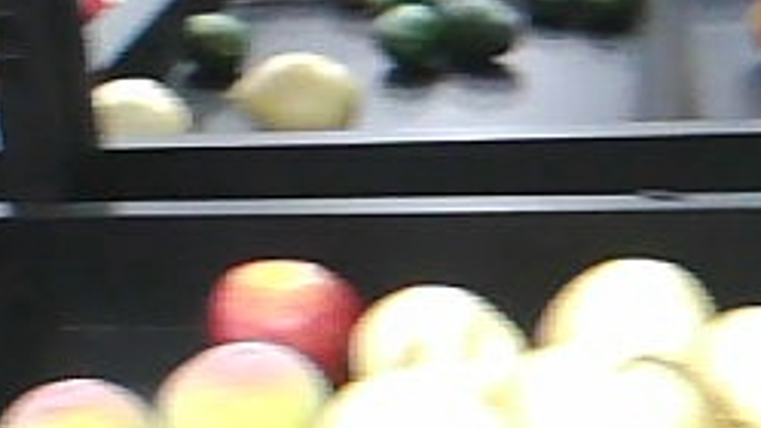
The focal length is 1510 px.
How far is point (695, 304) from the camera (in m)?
0.702
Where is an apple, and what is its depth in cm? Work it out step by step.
Location: (294, 304)
Opposite edges: (216, 284), (348, 331)
Size in pixels = sqrt((348 - 216)^2 + (331 - 284)^2) = 140 px
True size ≈ 7.0 cm
Depth = focal length * true size / size in pixels = 1510 * 7.0 / 140 = 75.5 cm
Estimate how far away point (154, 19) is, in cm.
130.9
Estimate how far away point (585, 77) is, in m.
1.257
